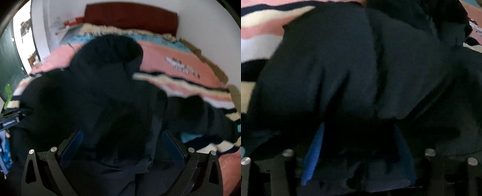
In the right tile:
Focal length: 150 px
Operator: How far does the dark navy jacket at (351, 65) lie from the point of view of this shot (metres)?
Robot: It's 0.100 m away.
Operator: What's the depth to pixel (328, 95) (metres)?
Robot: The depth is 0.097 m.
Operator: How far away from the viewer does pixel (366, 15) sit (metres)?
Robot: Its depth is about 0.122 m.
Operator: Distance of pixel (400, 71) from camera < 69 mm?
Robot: no
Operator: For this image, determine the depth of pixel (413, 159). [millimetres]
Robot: About 71 mm from the camera.
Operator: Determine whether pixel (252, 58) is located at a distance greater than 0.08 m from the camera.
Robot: yes
